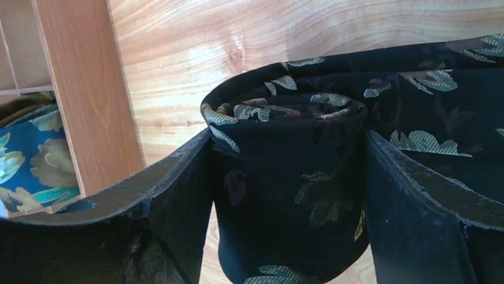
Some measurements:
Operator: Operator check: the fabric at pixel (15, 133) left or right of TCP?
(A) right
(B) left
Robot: B
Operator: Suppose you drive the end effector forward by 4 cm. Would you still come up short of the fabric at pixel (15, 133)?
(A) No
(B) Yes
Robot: B
